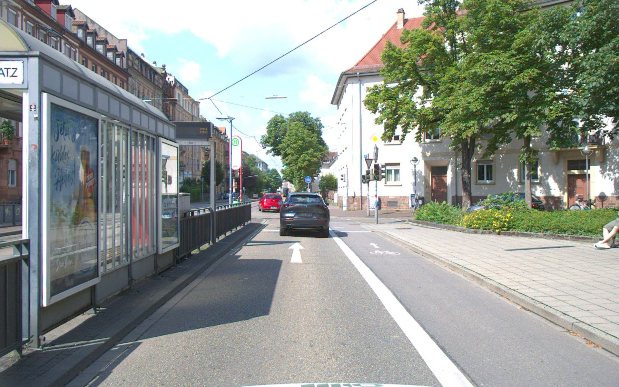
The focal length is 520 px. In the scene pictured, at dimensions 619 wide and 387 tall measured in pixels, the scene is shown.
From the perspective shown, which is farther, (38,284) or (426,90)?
(426,90)

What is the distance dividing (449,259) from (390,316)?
5.55 meters

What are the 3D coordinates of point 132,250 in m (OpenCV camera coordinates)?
(-2.54, 0.80, 7.25)

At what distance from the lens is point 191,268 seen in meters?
9.86

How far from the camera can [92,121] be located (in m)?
5.81

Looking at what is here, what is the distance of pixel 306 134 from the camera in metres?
69.9

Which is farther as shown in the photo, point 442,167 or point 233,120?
point 442,167

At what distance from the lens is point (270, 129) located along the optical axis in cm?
7801

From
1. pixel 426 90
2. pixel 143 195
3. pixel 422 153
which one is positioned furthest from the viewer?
pixel 422 153

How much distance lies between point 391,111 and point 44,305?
2996cm

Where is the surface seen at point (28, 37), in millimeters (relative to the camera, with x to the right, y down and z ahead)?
(-2788, -1416, 5071)

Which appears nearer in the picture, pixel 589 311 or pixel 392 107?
pixel 589 311

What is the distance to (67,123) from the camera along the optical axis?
16.9 feet

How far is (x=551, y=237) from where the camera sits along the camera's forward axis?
48.3ft

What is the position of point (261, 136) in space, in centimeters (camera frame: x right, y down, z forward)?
(-803, -772, 7908)

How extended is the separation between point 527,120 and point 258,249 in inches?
499

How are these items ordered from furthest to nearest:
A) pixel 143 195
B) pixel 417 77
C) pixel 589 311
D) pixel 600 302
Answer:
pixel 417 77 → pixel 143 195 → pixel 600 302 → pixel 589 311

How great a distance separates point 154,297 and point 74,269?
195cm

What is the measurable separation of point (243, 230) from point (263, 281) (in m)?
10.8

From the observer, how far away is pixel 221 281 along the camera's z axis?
29.2 feet

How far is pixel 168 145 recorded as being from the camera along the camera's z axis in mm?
8998

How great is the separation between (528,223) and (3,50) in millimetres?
14606

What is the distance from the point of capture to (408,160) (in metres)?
39.5
